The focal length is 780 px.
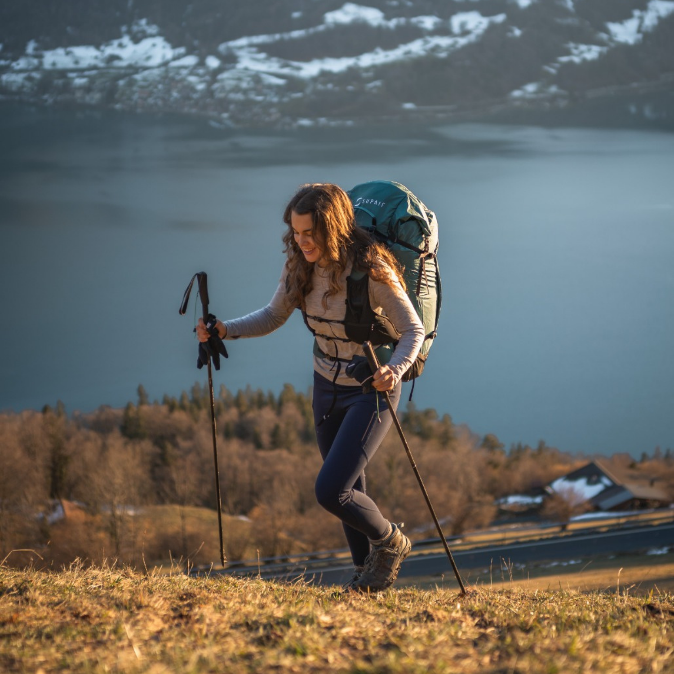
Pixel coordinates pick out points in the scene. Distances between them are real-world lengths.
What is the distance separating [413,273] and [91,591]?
232 cm

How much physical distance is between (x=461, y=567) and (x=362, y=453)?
27.1 metres

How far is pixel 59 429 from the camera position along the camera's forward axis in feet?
197

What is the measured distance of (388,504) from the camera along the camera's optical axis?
4947cm

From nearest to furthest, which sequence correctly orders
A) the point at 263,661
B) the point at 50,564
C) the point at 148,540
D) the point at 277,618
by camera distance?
the point at 263,661 → the point at 277,618 → the point at 50,564 → the point at 148,540

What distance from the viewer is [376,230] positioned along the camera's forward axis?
4.26 metres

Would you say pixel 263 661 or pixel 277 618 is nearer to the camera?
pixel 263 661

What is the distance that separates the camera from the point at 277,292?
13.6 feet

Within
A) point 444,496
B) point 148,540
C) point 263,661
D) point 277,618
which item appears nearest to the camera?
point 263,661

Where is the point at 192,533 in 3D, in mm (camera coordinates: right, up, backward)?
(-8080, -10970, -43750)

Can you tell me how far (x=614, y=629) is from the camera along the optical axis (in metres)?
3.34

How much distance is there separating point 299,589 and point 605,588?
2762mm

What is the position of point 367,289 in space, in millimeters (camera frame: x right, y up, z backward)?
(153, 239, -3900)

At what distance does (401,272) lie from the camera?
4137 mm

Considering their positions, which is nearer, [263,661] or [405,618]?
[263,661]

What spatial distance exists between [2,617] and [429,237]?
2.78 m

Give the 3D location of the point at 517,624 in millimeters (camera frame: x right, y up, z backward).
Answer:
(794, -1264, -3436)

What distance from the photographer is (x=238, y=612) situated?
348cm

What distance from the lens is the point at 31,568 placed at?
183 inches

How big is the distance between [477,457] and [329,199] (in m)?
59.6

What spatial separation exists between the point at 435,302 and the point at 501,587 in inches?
81.1

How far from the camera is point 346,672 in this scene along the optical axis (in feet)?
9.08

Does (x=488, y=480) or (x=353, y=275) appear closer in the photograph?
(x=353, y=275)
